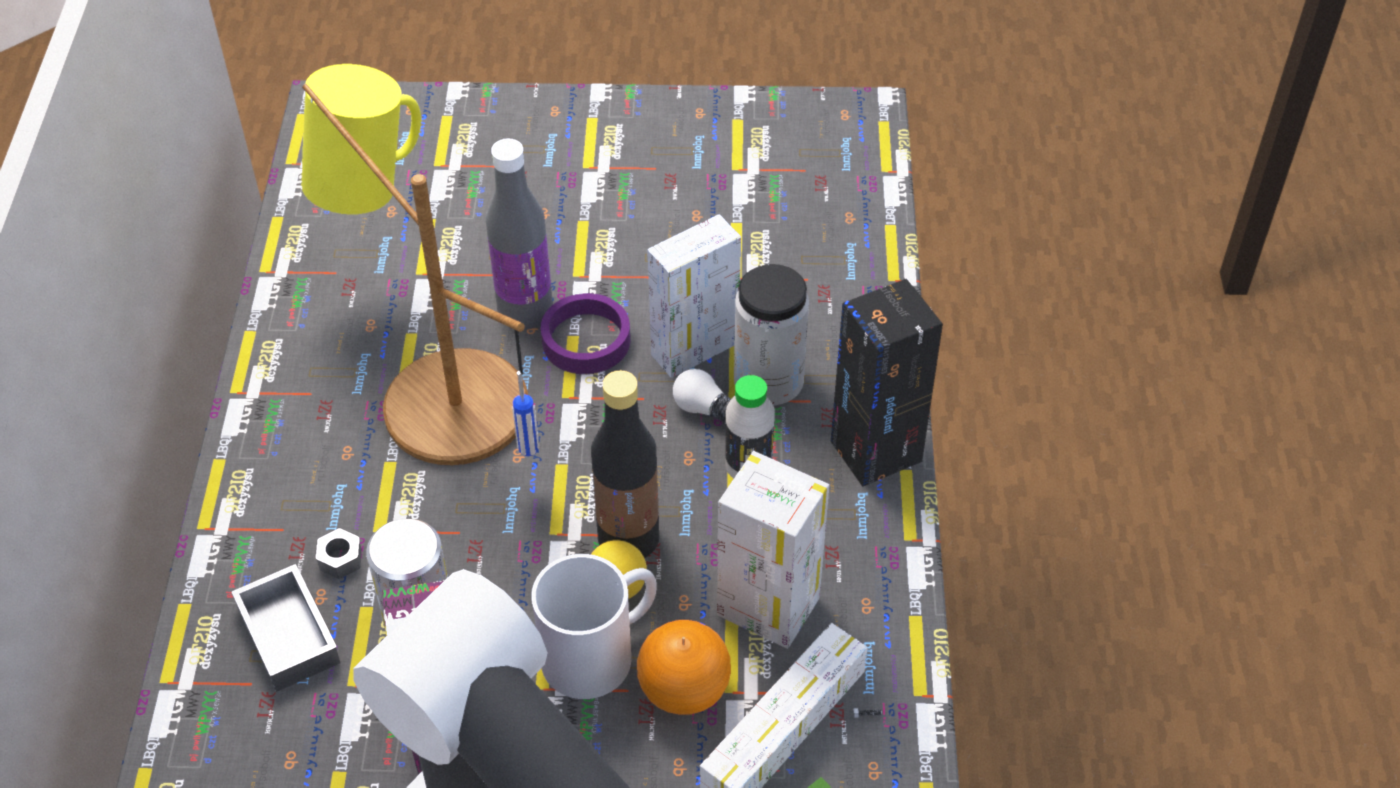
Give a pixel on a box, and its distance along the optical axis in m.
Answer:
(693, 294), 1.810 m

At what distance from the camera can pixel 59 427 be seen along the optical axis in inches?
65.37

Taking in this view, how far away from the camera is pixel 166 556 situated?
1.984 metres

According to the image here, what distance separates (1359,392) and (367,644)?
2016mm

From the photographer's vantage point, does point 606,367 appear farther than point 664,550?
Yes

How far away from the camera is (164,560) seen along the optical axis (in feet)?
6.486

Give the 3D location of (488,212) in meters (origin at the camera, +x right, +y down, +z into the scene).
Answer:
(-0.214, -0.183, 1.831)

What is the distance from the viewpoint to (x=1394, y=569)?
2851mm

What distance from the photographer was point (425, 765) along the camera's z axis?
133.8 centimetres

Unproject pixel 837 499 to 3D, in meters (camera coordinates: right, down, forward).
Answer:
(0.136, 0.104, 1.786)

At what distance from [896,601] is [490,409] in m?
0.457

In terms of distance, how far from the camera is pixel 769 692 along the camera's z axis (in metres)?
1.597

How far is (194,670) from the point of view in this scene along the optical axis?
1.664 meters

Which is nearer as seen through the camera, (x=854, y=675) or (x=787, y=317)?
(x=854, y=675)

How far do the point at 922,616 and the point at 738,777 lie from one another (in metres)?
0.262

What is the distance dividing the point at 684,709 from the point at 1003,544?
4.532 feet

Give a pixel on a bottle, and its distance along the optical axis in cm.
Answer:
(625, 469), 162.9 cm

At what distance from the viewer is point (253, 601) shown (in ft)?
5.585
